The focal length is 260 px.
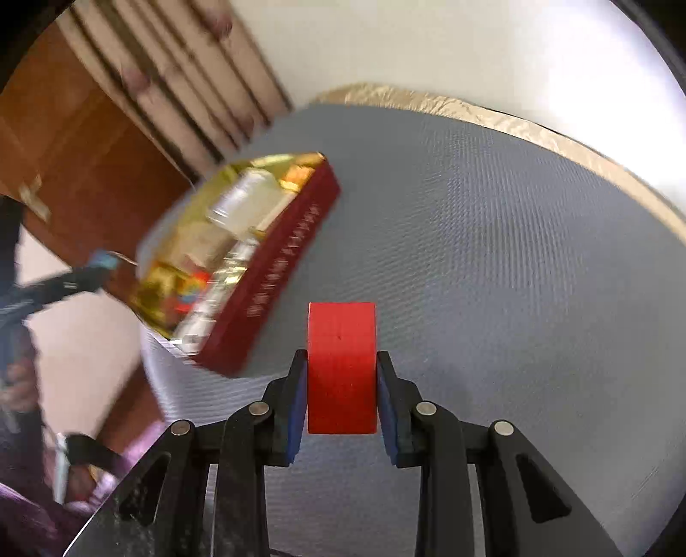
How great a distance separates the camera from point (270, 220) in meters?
0.26

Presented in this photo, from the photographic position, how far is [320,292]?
0.703 feet

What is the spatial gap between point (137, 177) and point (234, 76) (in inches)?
17.90

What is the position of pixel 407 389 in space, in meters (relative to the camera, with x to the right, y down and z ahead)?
(0.024, 0.035, 0.088)

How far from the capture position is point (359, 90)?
0.42m

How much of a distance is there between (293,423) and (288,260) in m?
0.17

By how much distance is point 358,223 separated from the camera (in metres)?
0.24

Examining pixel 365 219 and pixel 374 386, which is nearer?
pixel 374 386

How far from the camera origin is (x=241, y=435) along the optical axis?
6.4cm

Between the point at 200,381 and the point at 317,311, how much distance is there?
17.3 cm

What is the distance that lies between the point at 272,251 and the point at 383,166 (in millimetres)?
163

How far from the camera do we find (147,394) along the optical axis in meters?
1.04

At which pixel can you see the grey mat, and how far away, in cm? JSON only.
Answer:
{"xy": [494, 278], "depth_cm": 16.6}

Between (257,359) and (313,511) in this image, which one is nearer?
(313,511)

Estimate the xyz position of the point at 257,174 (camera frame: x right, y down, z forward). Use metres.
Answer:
(-0.101, -0.144, 0.287)

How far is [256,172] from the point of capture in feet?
0.96

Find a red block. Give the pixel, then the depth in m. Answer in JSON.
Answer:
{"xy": [343, 365], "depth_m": 0.110}

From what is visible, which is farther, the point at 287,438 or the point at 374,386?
the point at 374,386

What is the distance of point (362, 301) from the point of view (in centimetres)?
19.6
